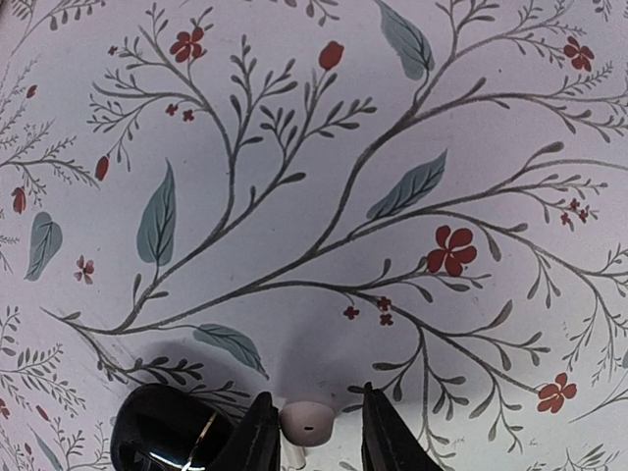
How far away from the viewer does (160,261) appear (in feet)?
0.326

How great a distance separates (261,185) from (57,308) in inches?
3.89

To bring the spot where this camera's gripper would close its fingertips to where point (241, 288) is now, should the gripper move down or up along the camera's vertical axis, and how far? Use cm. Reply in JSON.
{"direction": "up", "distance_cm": 3.6}

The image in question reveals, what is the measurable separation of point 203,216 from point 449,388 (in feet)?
0.314

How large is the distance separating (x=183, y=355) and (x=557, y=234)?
0.130m

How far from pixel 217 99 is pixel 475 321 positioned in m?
0.105

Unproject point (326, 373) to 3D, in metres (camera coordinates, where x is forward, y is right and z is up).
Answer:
(0.098, 0.003, -0.044)

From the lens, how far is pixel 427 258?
0.306 feet

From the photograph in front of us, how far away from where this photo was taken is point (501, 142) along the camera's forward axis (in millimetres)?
89

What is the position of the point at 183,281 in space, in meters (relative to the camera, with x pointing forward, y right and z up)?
(0.099, -0.041, -0.015)

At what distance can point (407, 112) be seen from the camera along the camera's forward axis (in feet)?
0.297

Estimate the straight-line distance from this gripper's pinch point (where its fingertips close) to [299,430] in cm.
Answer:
1.2

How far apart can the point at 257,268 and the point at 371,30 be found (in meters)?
0.080

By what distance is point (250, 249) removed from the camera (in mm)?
97

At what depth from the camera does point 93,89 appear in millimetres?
96

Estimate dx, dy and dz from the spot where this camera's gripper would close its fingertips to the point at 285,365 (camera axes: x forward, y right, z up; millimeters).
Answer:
(6, -11, 11)

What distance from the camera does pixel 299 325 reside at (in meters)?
0.098

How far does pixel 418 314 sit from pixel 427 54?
7.9 cm

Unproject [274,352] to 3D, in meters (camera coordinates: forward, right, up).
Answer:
(0.099, -0.013, -0.037)

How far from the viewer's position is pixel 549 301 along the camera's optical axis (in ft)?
0.300

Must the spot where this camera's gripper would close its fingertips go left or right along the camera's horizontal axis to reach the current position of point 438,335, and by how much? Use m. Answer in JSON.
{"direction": "right", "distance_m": 0.036}

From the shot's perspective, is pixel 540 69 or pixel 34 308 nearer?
pixel 540 69

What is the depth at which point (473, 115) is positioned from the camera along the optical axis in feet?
0.292
